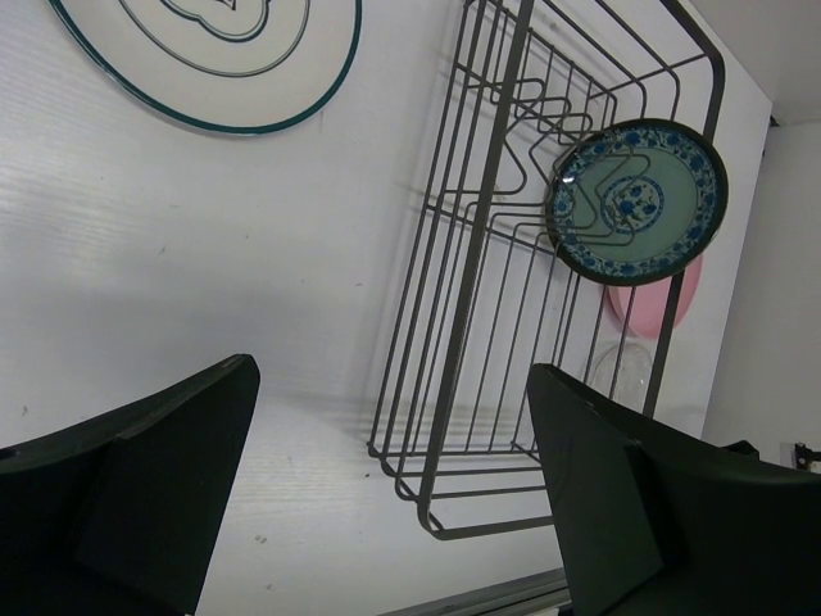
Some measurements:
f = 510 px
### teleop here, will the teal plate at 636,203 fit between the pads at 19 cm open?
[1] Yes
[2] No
[1]

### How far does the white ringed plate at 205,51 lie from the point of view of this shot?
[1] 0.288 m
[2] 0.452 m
[1]

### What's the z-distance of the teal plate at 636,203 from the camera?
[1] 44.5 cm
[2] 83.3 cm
[1]

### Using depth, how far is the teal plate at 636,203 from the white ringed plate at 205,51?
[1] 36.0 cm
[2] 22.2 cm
[1]

